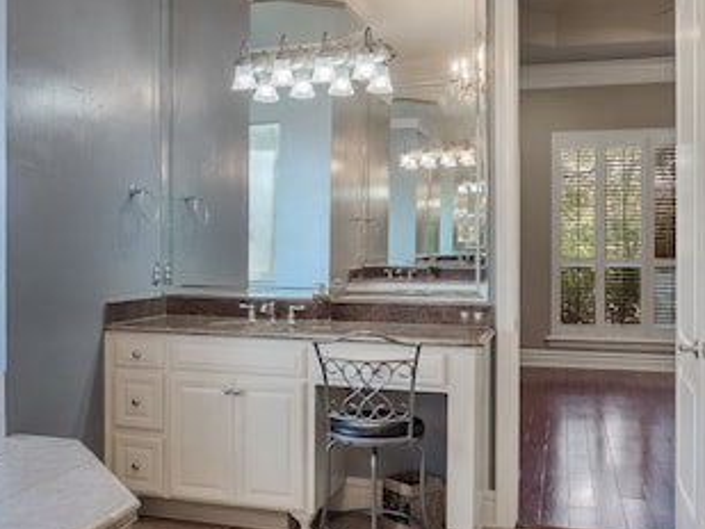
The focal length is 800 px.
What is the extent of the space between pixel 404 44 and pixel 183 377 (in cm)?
181

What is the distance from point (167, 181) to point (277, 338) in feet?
3.75

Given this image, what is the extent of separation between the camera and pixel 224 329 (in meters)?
3.40

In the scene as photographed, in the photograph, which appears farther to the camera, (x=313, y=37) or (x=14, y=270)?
(x=313, y=37)

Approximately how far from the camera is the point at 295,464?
3.22 meters

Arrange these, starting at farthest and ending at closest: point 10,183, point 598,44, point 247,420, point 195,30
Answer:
point 598,44 → point 195,30 → point 247,420 → point 10,183

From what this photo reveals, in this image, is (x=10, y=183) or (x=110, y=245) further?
(x=110, y=245)

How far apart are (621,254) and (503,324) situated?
175 inches

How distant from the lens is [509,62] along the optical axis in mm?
3478

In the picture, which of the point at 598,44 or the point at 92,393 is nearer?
the point at 92,393

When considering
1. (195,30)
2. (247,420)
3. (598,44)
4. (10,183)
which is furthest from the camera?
(598,44)

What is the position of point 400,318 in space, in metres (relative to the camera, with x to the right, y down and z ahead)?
(0.21, 0.24, 3.65)

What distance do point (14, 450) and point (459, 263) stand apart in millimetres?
2004

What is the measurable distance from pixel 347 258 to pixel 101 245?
1136 millimetres

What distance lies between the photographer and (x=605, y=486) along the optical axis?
412 cm

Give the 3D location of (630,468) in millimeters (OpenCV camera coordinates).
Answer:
(1456, 1074, 4435)

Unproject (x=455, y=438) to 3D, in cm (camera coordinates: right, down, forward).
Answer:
(38, 67, 315)

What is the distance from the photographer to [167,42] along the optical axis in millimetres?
3827

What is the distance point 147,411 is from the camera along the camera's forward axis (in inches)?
133

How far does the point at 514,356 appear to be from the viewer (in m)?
3.51

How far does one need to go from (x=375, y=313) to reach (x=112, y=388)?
4.00 ft

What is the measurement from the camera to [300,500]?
3221mm

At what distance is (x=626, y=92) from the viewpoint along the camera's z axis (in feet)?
24.6
